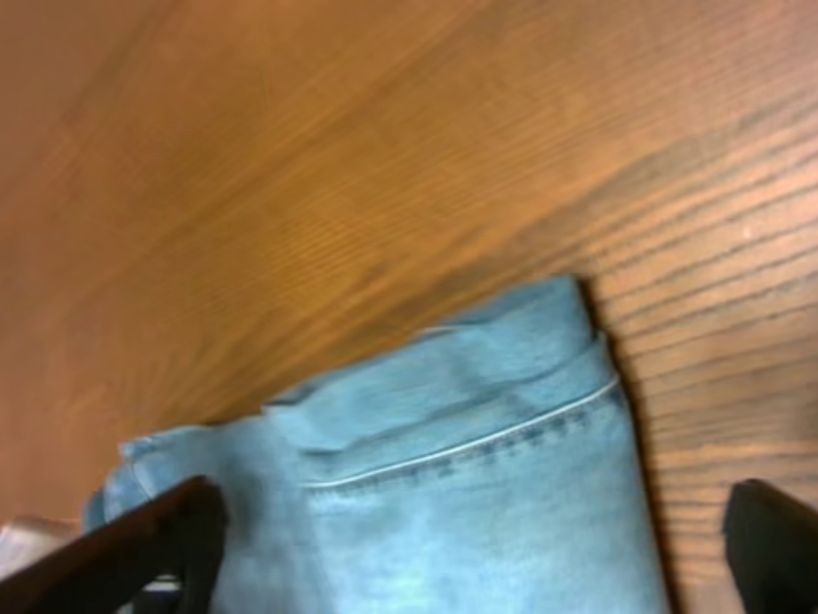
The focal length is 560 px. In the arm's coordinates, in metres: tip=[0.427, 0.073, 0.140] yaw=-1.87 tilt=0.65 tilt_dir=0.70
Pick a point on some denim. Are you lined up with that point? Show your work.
Denim: at (428, 480)
Where the gripper would land if lowered vertically: (680, 360)
Offset right in the picture ≈ -0.109 m
Offset up in the picture ≈ -0.066 m
Picture right, in the arm's axes = (cos(yaw), sin(yaw)) = (cos(-1.87), sin(-1.87)) = (-0.295, -0.956)
Picture up, in the arm's axes = (-sin(yaw), cos(yaw)) = (0.956, -0.295)
Move = offset right · picture right + offset up · picture up = -0.109 · (-0.295, -0.956) + (-0.066) · (0.956, -0.295) = (-0.031, 0.124) m
Goal = tip + move = (0.427, 0.073) + (-0.031, 0.124) = (0.396, 0.197) m
Distance to move = √((-0.031)² + 0.124²) = 0.128 m
Lined up (within 0.02 m)? 0.128 ≥ 0.02, so no
